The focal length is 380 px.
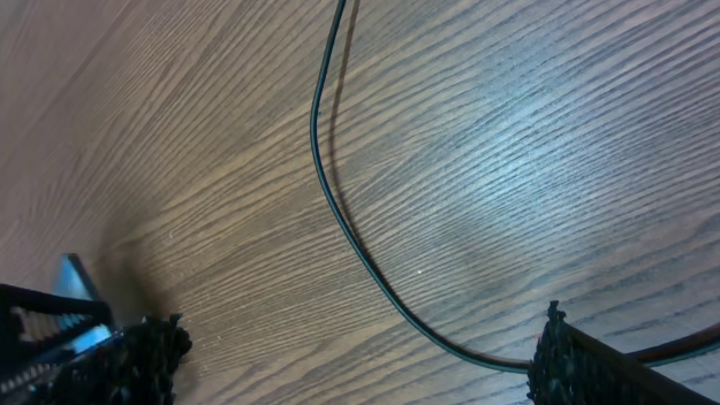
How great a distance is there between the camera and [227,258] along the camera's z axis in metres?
0.32

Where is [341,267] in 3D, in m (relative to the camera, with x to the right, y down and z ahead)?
(-0.013, 0.046, 0.263)

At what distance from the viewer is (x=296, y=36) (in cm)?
27.8

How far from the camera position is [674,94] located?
0.17 m

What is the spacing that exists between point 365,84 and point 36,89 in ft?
1.59

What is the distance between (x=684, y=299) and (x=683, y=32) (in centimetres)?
12.5

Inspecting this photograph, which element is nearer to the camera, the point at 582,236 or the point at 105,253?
the point at 582,236

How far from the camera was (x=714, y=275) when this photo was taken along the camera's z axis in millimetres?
169

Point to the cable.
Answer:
(328,192)

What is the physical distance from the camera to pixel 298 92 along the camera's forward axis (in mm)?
278

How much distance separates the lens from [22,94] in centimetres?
49.7

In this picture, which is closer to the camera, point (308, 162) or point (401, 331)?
point (401, 331)

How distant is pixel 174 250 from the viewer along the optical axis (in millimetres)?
350

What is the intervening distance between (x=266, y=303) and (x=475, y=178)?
187mm

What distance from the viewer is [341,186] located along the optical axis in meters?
0.26

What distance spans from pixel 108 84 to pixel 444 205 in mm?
386

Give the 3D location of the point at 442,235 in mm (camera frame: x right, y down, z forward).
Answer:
(51, 20, 229)

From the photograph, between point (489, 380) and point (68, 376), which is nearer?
point (68, 376)
